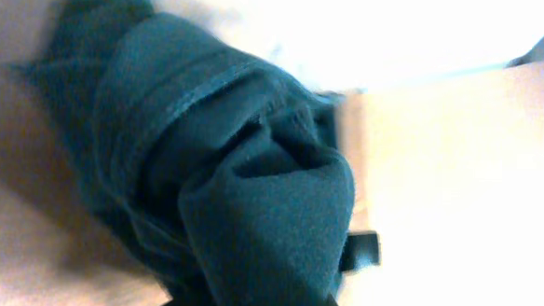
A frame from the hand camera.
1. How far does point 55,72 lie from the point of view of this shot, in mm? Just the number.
118
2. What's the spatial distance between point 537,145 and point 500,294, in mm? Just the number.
356
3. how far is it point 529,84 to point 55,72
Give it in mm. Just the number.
902
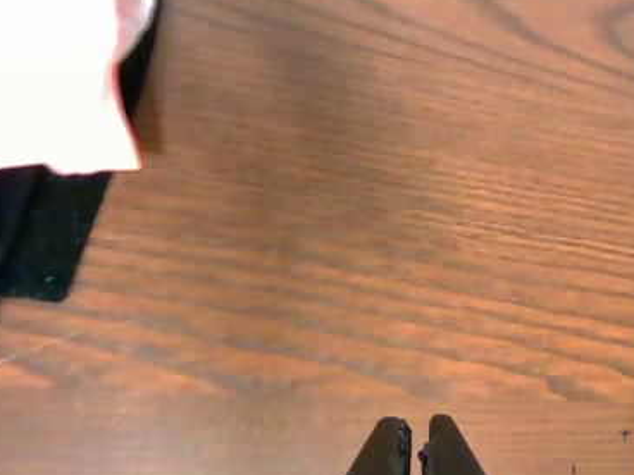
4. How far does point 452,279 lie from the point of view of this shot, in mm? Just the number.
296
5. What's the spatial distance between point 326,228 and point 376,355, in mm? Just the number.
70
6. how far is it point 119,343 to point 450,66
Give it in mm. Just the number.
234
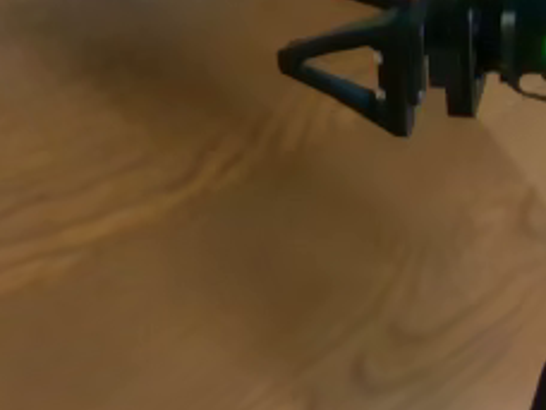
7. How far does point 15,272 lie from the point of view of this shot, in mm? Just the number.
523
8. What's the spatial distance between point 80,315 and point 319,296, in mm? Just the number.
234
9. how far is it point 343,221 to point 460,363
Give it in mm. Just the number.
166
